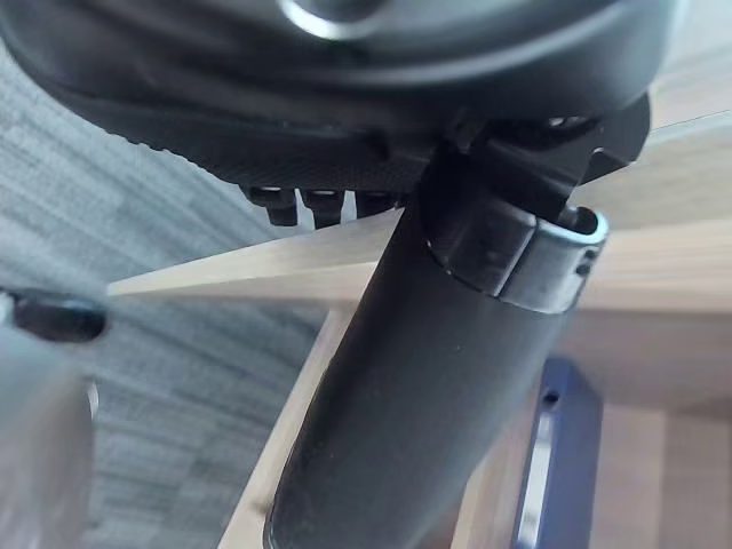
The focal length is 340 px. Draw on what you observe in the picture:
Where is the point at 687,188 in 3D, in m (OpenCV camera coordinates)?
(0.078, -0.026, 0.085)

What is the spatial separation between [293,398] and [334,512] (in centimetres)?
74.4

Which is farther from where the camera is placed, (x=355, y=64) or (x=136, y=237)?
(x=136, y=237)

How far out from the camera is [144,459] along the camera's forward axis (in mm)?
577

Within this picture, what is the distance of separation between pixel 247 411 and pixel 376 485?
72.7 cm

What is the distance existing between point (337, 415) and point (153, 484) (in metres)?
0.718

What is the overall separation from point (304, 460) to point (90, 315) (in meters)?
0.625

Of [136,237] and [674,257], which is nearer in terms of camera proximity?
[674,257]

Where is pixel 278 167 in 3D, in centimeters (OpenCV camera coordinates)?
(-2.0, -2.4, 6.7)

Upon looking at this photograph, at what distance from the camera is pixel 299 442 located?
0.071 m

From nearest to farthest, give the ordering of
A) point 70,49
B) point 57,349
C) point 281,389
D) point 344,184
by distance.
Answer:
point 70,49 < point 344,184 < point 57,349 < point 281,389

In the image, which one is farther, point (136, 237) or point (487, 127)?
point (136, 237)

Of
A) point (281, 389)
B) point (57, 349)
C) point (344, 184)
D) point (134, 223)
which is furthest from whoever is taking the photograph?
point (281, 389)

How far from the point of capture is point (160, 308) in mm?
597

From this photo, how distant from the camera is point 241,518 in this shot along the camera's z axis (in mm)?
659

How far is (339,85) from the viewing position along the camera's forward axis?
3.9 cm

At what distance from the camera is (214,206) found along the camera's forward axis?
0.660 meters

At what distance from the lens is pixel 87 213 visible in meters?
0.530

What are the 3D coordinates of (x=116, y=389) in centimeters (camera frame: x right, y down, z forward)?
(-42.3, 15.7, 55.1)

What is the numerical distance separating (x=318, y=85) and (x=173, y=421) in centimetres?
71.6

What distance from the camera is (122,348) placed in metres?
0.560

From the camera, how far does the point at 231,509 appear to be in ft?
2.215

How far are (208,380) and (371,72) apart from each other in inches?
28.21
